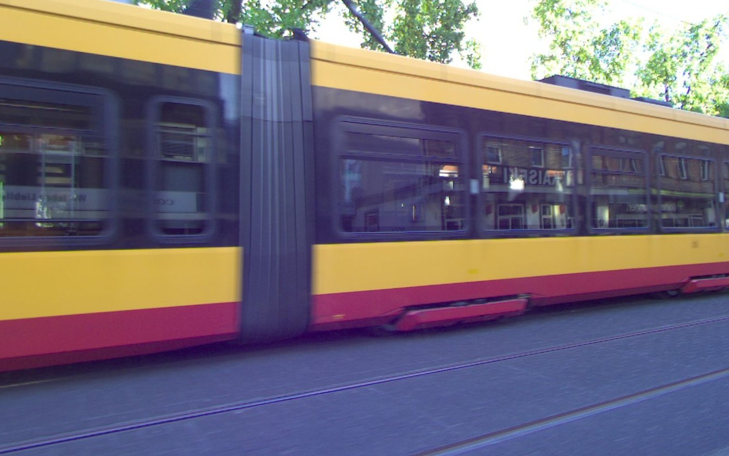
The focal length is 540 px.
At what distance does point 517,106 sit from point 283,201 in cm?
357

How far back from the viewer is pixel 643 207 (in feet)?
40.4

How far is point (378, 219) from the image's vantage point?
19.6 ft

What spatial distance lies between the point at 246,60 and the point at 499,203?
3.61 meters

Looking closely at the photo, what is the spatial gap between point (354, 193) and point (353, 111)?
867 millimetres

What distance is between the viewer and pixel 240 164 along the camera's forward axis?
5539mm

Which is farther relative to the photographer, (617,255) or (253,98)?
(617,255)

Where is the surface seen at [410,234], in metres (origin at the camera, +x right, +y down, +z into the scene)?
(0.53, 0.07, 6.21)

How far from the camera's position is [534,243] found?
288 inches

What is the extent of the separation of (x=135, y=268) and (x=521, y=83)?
5253mm

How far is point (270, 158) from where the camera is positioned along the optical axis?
5.46 meters

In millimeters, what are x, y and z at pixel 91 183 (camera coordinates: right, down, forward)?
(-3410, -533, 6915)

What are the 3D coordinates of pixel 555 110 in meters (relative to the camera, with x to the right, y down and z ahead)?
(2.72, -1.61, 7.54)

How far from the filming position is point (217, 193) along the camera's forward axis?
5.16 m

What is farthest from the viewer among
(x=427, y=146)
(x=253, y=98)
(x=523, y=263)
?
(x=427, y=146)

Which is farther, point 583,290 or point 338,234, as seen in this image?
point 583,290

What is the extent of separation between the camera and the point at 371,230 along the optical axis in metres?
6.05

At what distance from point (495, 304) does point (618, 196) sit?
678 cm

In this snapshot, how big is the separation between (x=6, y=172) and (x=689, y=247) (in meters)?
9.85

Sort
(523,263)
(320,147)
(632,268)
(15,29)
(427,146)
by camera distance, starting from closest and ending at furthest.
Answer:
1. (15,29)
2. (320,147)
3. (523,263)
4. (632,268)
5. (427,146)

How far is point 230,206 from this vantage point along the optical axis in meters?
5.41

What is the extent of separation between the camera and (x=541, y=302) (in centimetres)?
737

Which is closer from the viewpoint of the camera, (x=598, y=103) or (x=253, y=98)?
(x=253, y=98)
